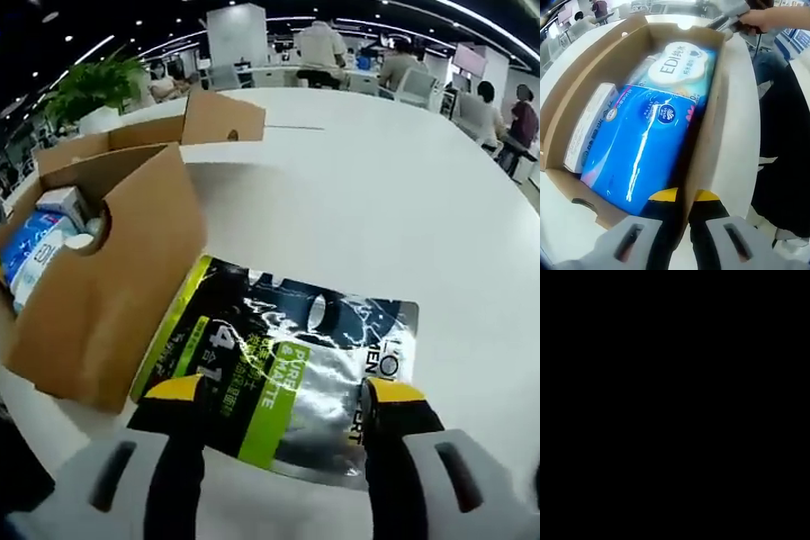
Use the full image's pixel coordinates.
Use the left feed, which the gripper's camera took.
What is the direct line distance between pixel [289, 378] and the silver pouch at pixel [286, 365]? Measure in mm. Format: JSON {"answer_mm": 8}
Can you tell how far the silver pouch at pixel [286, 365] is from the camera? Measure in mm. Format: JSON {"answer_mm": 128}
Quick check: how far is pixel [89, 337] from pixel [450, 343]? Measure in mm. Format: JSON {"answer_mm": 217}
When you look at this picture and think about how far things are from the camera, which would you say is nearer, pixel [450, 343] or pixel [243, 462]? Format: JSON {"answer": "pixel [243, 462]"}
distance camera pixel [289, 378]
Measure in mm. Format: JSON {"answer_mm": 123}
Can you tell how far pixel [187, 382] is from the camera? Measure in mm. Format: JSON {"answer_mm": 95}
Which is nearer to the camera, would you say: pixel [89, 337] or pixel [265, 160]? Format: JSON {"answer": "pixel [89, 337]"}
Distance of pixel [365, 155] from camera < 100 millimetres? Format: JSON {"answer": false}
